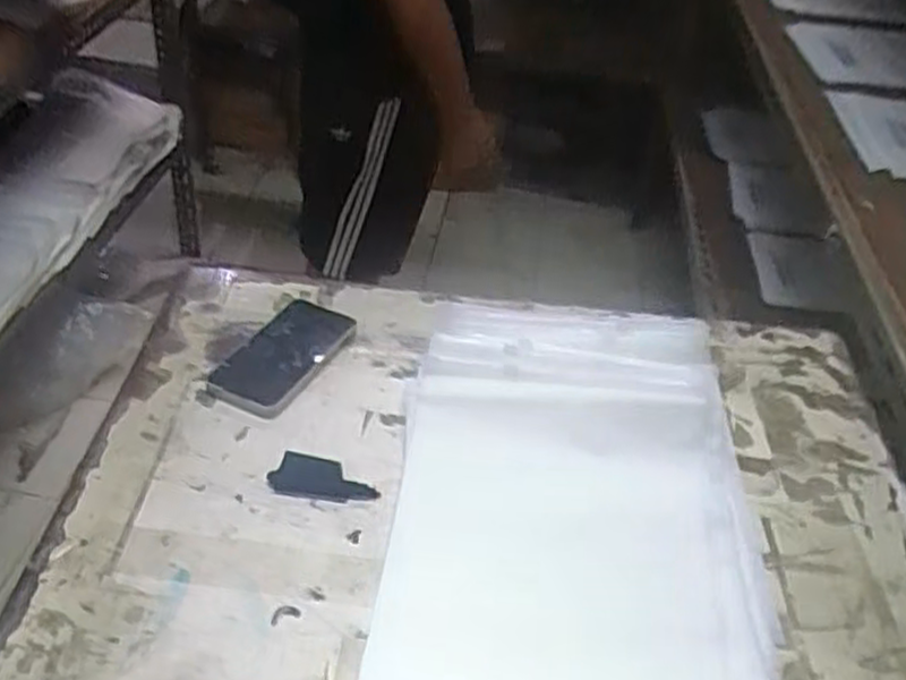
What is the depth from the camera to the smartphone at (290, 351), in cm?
84.6
